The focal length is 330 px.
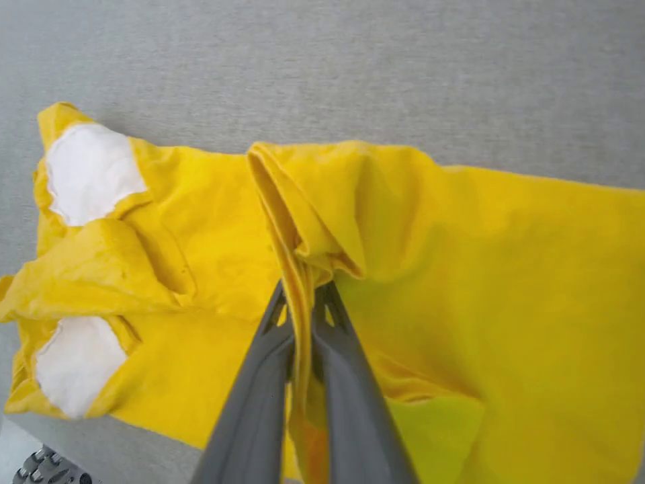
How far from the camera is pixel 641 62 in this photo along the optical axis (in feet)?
0.463

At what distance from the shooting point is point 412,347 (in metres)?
0.140

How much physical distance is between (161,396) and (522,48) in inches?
9.88

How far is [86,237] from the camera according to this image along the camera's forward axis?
0.165 m

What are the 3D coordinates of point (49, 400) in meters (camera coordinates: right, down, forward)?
(-0.164, 0.095, 0.185)

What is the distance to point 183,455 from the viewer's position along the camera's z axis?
183mm

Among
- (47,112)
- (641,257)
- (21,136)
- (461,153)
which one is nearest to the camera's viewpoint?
(641,257)

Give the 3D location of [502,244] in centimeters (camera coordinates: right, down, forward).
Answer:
(6.9, 0.1, 13.0)

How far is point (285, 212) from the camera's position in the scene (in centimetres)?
9.8

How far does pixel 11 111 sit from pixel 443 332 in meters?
0.387

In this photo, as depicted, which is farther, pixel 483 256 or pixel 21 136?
pixel 21 136

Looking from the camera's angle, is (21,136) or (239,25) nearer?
(239,25)

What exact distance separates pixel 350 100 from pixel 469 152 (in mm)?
65

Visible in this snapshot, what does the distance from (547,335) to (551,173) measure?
0.067 metres

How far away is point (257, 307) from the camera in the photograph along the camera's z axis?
15.8 centimetres

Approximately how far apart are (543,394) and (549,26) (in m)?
0.162

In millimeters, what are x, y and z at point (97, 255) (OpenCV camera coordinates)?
(-114, 7, 160)

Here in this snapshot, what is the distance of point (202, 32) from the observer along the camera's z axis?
0.218 meters

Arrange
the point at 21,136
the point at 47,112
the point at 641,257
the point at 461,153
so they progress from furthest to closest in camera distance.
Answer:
the point at 21,136 → the point at 47,112 → the point at 461,153 → the point at 641,257

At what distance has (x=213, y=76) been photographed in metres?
0.204

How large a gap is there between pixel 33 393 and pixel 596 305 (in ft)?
0.976

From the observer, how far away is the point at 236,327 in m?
0.165

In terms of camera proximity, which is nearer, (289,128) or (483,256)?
(483,256)
